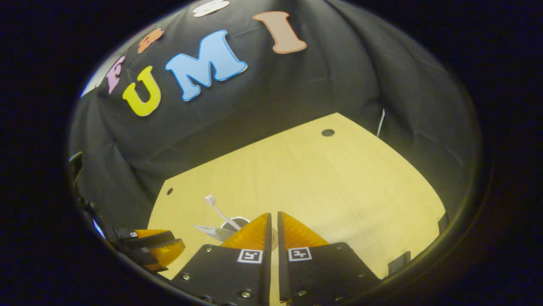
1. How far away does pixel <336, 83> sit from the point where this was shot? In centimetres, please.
Approximately 39.9 cm
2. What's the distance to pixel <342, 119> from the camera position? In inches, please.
Approximately 19.2 in
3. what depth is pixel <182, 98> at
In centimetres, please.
Approximately 42.5 cm
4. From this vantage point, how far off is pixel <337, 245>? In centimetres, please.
Approximately 6.9 cm
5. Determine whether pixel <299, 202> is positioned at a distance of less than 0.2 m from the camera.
No
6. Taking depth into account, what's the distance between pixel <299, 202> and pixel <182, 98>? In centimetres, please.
Approximately 60.1 cm
